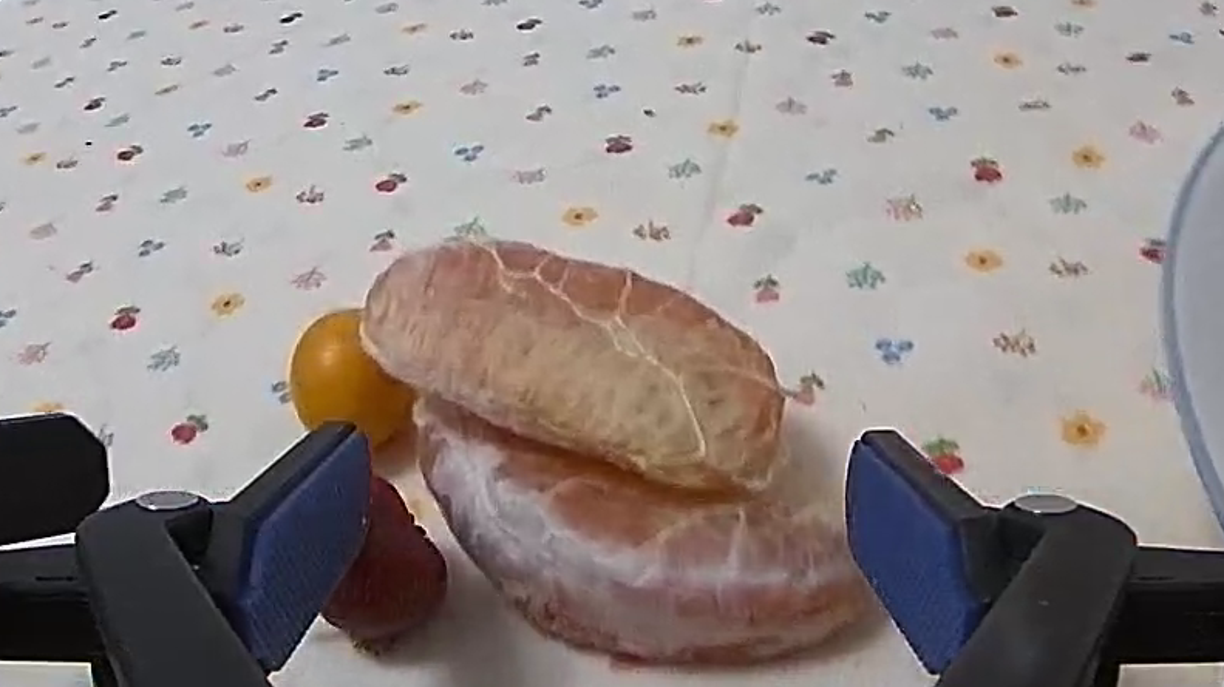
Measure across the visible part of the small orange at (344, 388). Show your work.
Real size ≈ 2.5 cm
Edge pixels: (306, 328), (380, 444)
Size in pixels = √((380 − 306)² + (444 − 328)²) = 138 px
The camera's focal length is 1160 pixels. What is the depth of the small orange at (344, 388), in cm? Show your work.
Depth = focal length × real size / size in pixels = 1160 × 2.5 / 138 = 21.0 cm
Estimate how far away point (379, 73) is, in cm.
33.7
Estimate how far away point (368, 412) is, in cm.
19.7
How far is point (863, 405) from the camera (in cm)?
19.9
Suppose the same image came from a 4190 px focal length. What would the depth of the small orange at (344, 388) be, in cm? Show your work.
Depth = focal length × real size / size in pixels = 4190 × 2.5 / 138 = 75.9 cm
